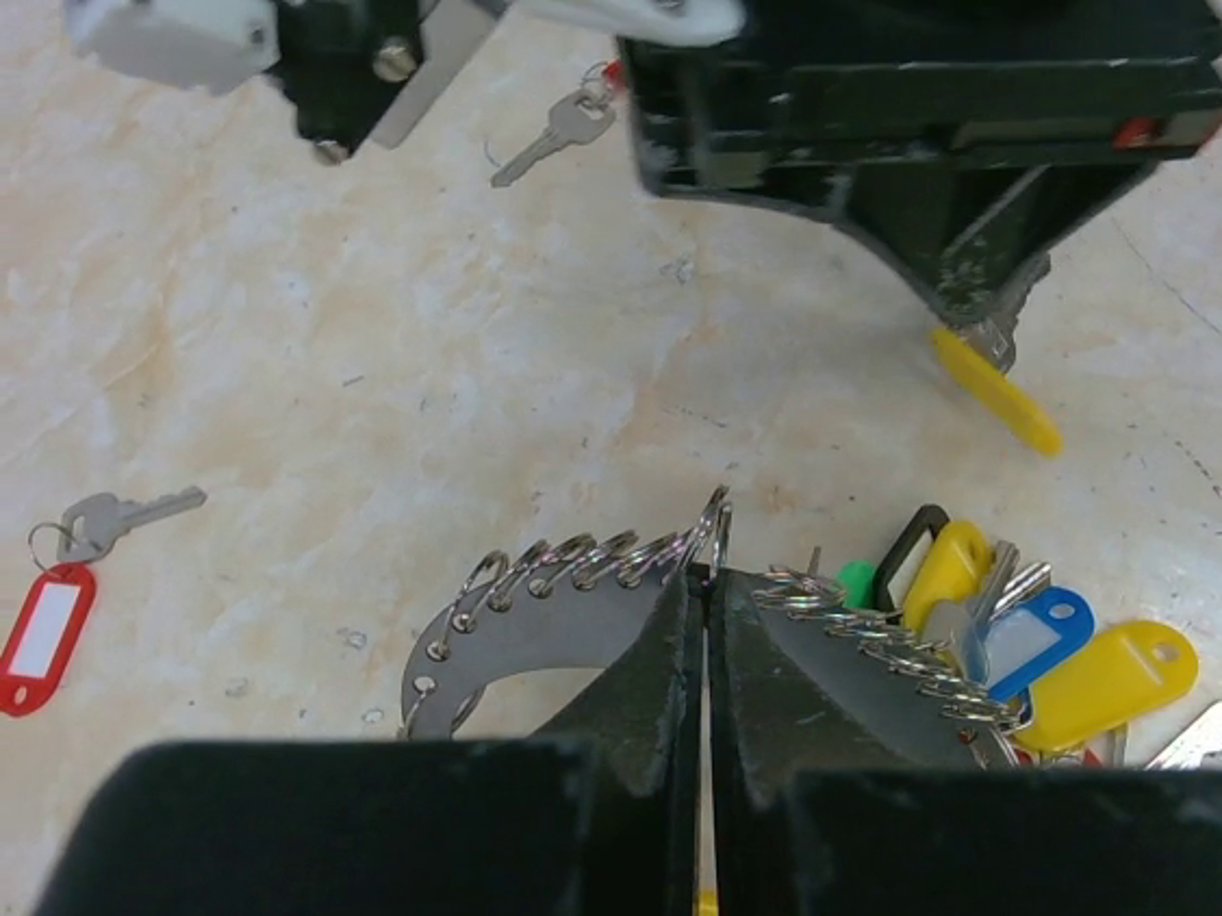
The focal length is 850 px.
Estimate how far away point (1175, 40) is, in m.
0.129
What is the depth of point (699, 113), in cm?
12.4
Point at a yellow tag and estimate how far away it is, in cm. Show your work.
Location: (977, 376)
Edges: (931, 334), (1061, 449)
Size in the image = sqrt((1061 - 931)**2 + (449 - 334)**2) = 174 px
Physical size ~ 4.9 cm
Depth = focal length * physical size / size in the image = 850 * 4.9 / 174 = 23.9 cm
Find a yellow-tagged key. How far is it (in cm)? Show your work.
Location: (1136, 669)
Edges: (1031, 716), (1188, 642)
Size in the image = sqrt((1188 - 1031)**2 + (716 - 642)**2) = 174 px
Physical size ~ 4.3 cm
Depth = focal length * physical size / size in the image = 850 * 4.3 / 174 = 21.0 cm
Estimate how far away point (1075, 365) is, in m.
0.242
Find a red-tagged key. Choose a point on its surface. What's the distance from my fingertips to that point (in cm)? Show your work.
Where the fingertips would meet: pixel (710, 596), depth ~ 14.9 cm
Red-tagged key: pixel (59, 600), depth ~ 27.2 cm
Forward = object depth - fingertip depth = 27.2 - 14.9 = 12.3 cm
Right of the fingertips ~ -21.0 cm
Down from the fingertips ~ 1.7 cm
Total distance = sqrt(forward**2 + right**2 + down**2) = sqrt(12.3**2 + (-21.0)**2 + 1.7**2) = 24.4 cm
